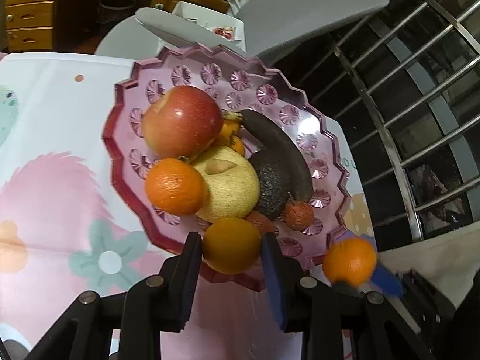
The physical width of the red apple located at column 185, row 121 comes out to 2.5 inches.
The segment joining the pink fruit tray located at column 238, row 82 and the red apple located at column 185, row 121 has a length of 6.0 inches.
